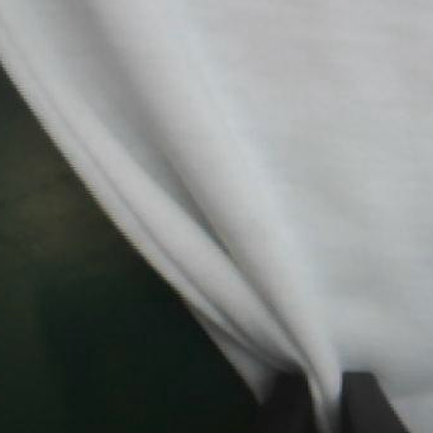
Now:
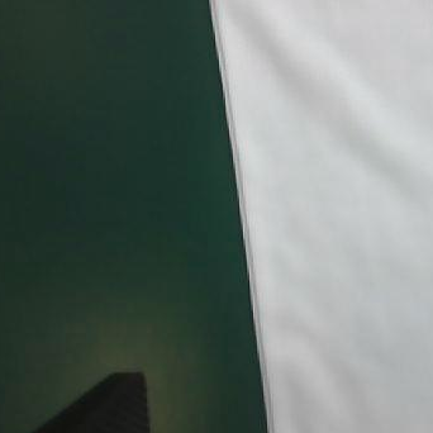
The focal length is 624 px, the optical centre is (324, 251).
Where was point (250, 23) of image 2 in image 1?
out of view
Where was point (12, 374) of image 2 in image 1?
out of view
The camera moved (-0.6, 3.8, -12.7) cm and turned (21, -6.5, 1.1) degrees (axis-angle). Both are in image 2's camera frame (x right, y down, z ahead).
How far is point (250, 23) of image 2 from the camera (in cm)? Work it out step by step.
Match in image 1: out of view, so can't triangulate
Depth by eye ≈ 24.5 cm
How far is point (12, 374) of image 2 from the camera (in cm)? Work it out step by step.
Match in image 1: out of view, so can't triangulate
Depth by eye ≈ 23.6 cm
